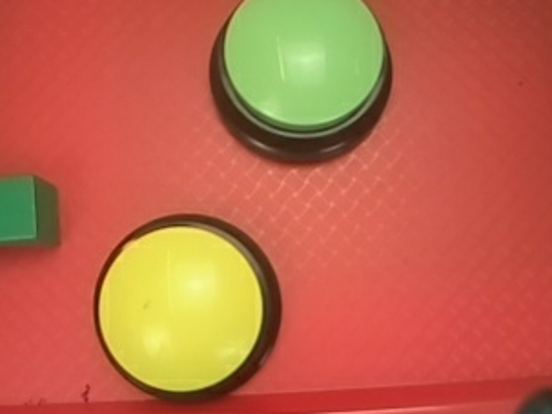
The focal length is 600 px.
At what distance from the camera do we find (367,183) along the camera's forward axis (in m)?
0.291

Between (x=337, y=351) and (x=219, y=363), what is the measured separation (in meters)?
0.061

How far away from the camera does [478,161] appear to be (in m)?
0.292

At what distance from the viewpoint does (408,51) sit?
302 millimetres

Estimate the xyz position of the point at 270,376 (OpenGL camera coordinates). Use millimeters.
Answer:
(-3, -78, -273)

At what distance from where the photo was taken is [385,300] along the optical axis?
281mm

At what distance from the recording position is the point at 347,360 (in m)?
0.276

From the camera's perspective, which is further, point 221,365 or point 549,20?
point 549,20

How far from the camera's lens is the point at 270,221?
0.288m

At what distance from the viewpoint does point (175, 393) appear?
0.815 feet

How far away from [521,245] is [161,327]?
17.3 centimetres

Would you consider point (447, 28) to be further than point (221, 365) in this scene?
Yes

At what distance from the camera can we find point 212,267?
0.818ft

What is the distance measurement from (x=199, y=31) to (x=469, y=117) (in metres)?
0.139

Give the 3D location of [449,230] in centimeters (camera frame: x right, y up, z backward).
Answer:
(8.3, -1.1, -28.6)

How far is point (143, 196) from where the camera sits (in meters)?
0.291

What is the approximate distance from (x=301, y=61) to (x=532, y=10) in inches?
5.21

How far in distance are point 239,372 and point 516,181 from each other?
6.34 inches

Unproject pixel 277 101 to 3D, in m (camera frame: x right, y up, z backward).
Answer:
(0.001, 0.045, -0.262)

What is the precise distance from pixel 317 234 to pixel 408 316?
0.190ft
